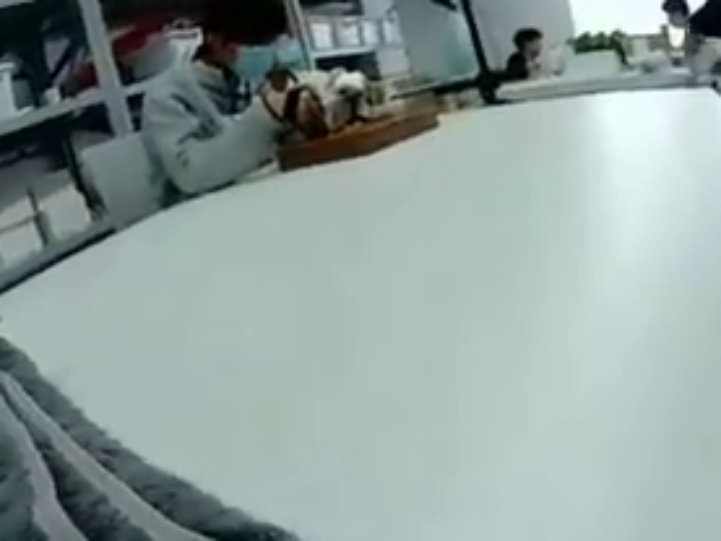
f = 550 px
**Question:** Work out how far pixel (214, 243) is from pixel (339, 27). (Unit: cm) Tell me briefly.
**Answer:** Roughly 366.8 centimetres in a straight line.

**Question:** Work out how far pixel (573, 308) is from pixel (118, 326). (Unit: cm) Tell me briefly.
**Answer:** Roughly 35.5 centimetres in a straight line.

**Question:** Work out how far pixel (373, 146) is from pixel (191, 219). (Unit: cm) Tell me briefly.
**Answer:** Roughly 40.2 centimetres in a straight line.

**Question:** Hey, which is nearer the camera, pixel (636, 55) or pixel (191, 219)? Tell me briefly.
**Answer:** Pixel (191, 219) is the nearer one.

